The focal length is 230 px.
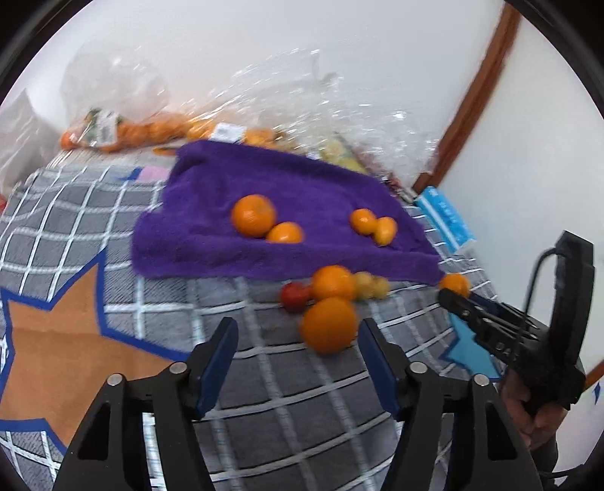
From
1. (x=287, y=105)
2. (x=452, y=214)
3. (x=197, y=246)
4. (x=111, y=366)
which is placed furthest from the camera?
(x=452, y=214)

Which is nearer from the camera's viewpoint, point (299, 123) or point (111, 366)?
point (111, 366)

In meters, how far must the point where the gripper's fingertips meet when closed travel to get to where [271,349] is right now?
0.041

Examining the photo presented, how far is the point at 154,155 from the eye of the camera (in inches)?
10.42

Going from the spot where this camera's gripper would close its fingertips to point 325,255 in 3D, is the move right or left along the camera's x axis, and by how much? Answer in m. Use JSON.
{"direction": "right", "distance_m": 0.025}

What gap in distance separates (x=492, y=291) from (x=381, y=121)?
1.429 ft

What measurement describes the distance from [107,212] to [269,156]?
23.7 centimetres

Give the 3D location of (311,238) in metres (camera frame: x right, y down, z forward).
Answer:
(0.015, -0.027, 0.259)

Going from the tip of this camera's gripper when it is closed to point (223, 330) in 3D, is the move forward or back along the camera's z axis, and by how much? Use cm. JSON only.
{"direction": "back", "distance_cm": 3.4}

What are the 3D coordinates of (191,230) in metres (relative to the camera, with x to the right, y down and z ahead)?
(-0.075, -0.022, 0.151)

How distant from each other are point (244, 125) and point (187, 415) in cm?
41.7

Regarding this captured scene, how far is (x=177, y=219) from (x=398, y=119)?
39.8 cm

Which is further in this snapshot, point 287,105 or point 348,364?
point 287,105

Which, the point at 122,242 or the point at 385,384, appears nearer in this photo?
the point at 385,384

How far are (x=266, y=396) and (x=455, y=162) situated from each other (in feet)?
2.705

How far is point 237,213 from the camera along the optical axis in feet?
0.675

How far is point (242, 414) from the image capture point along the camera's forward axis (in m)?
0.114

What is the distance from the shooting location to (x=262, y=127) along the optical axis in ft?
1.210

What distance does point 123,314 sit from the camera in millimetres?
124

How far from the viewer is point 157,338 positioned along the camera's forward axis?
12.5cm

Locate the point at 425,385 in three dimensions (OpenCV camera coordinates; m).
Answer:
(0.043, 0.042, 0.062)

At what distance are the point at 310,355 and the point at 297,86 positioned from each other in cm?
44.4

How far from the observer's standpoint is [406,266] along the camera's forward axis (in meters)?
0.265

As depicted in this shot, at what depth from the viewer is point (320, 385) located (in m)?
0.148

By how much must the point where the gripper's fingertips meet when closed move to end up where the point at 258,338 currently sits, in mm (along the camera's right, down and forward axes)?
(-28, 19, 27)

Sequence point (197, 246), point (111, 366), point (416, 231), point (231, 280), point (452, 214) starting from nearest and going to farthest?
point (111, 366), point (197, 246), point (231, 280), point (416, 231), point (452, 214)

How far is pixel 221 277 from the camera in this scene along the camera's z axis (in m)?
0.181
